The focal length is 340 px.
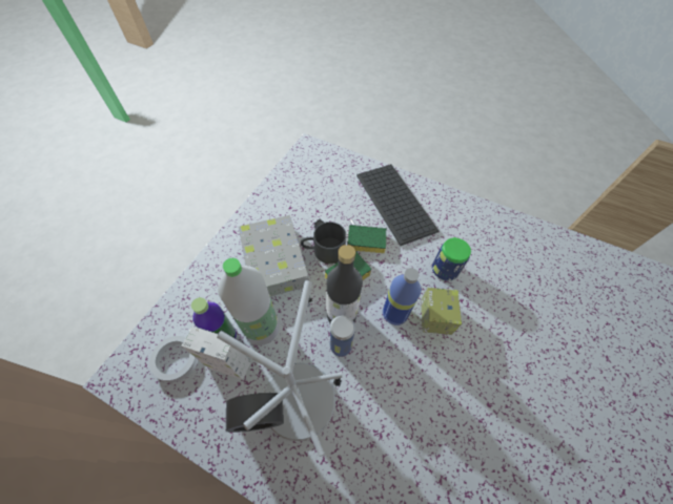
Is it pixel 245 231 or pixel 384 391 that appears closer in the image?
pixel 384 391

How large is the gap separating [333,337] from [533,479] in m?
0.492

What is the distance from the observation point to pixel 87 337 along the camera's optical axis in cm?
148.6

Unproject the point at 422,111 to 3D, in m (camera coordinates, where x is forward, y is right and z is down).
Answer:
(2.380, 0.597, -0.978)

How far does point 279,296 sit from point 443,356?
1.424 feet

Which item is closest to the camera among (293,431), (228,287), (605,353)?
(228,287)

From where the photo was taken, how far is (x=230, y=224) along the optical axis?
1.018m

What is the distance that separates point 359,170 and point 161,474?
3.096 feet

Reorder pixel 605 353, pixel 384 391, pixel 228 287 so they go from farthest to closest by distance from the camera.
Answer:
pixel 605 353 → pixel 384 391 → pixel 228 287

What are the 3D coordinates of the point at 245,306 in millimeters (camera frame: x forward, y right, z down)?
(630, -168, 100)

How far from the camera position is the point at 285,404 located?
0.742 meters

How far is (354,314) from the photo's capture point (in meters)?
0.801

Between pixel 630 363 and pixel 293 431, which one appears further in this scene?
pixel 630 363

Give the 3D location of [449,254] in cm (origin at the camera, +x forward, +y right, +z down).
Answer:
(84.4, 27.9, 0.7)

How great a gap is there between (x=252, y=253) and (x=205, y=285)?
15.5cm

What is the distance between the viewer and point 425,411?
753mm

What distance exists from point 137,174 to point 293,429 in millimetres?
1879

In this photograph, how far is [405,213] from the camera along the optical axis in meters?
1.033

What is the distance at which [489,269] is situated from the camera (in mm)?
951

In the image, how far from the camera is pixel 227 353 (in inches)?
25.48

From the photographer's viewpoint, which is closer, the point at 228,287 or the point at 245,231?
the point at 228,287

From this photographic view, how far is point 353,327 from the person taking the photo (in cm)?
71.5

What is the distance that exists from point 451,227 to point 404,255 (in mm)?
184
